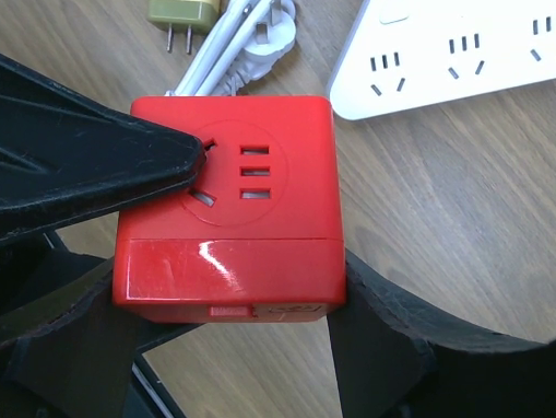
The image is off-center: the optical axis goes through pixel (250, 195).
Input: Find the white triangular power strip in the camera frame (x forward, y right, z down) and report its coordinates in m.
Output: (0.222, 0.114, -0.095)
